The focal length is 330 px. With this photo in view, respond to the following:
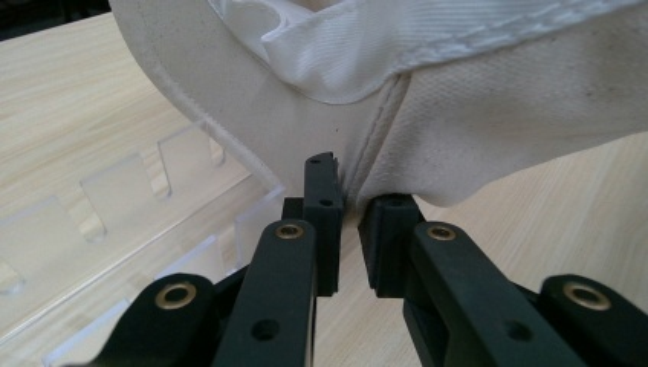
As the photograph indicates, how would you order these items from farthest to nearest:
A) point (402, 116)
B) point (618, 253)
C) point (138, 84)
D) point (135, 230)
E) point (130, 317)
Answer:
1. point (138, 84)
2. point (618, 253)
3. point (135, 230)
4. point (402, 116)
5. point (130, 317)

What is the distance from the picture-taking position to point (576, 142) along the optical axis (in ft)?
0.264

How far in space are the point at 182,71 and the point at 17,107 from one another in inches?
8.10

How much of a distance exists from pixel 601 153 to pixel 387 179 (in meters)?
0.323

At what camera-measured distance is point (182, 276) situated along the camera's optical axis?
6.4 centimetres

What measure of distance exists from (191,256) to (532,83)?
123mm

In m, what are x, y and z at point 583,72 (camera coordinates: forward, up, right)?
(0.064, 0.022, 0.051)

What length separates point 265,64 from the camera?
145 millimetres

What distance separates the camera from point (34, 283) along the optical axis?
164 millimetres

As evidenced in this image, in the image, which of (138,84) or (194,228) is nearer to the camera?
(194,228)

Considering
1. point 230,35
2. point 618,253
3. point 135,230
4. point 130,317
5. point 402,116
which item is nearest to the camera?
point 130,317

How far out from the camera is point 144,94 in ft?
0.956

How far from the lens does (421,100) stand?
0.074 meters

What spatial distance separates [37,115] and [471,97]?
326 millimetres

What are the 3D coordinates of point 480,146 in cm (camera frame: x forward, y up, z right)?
(8.3, 0.9, 4.0)

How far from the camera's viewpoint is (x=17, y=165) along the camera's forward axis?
23.1 centimetres

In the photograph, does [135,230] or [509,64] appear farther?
[135,230]

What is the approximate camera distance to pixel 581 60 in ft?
0.206

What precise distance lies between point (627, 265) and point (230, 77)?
28.9cm

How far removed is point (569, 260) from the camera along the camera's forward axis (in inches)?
8.99

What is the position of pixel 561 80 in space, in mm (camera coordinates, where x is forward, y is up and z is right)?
(65, 20, 48)

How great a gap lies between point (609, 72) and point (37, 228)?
0.205 m

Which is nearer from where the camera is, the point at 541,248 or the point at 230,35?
the point at 230,35
